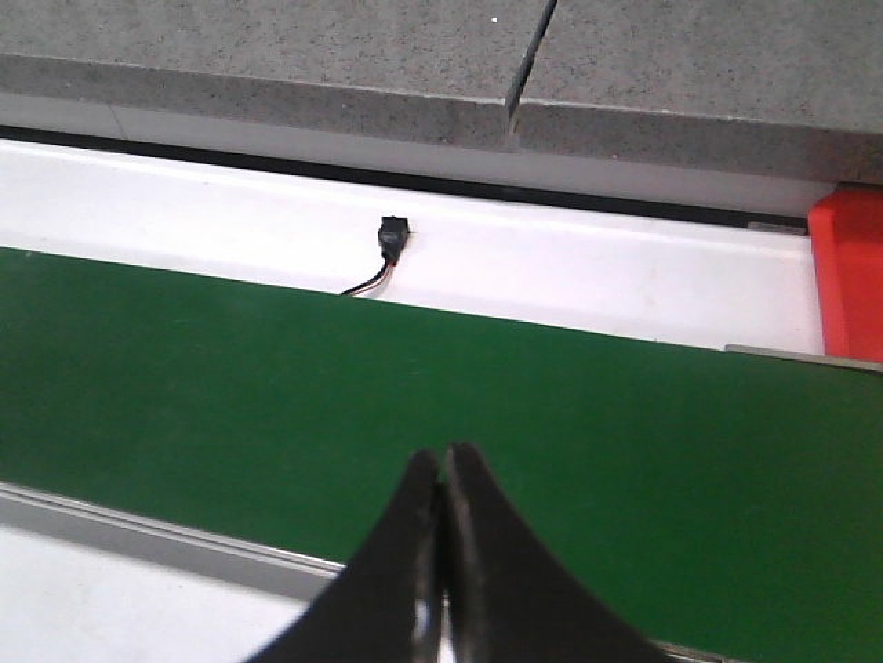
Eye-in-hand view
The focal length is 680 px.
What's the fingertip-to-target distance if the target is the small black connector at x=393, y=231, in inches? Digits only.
15.7
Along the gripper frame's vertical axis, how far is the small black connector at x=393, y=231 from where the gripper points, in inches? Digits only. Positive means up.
-1.9
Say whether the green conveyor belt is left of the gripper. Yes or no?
No.
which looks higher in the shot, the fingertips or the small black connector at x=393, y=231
The small black connector at x=393, y=231.
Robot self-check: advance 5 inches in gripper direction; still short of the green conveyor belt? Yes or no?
Yes.
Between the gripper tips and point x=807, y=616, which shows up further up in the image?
The gripper tips.
